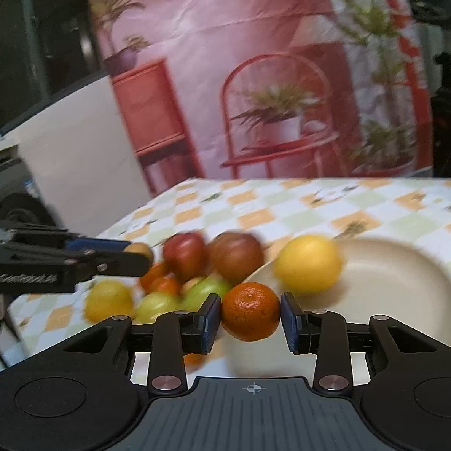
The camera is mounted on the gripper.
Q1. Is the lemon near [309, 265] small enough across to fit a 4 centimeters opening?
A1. no

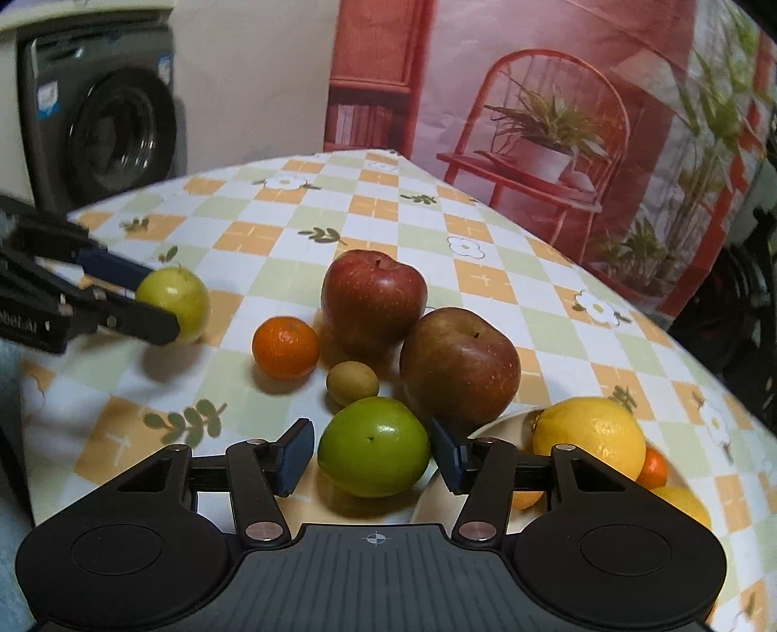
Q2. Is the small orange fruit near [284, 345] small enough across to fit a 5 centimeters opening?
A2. yes

